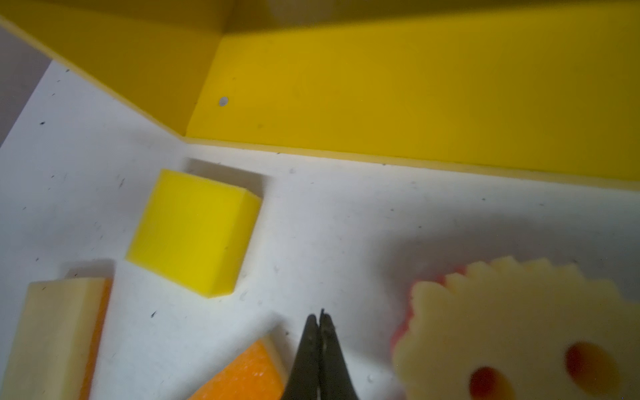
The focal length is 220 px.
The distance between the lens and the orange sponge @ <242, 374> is 5.1 inches.
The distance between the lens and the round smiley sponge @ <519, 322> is 3.5 inches.
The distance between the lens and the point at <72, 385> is 6.6 inches.
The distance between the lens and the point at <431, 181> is 5.8 inches.
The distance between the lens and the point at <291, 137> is 6.9 inches.
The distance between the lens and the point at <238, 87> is 8.1 inches.
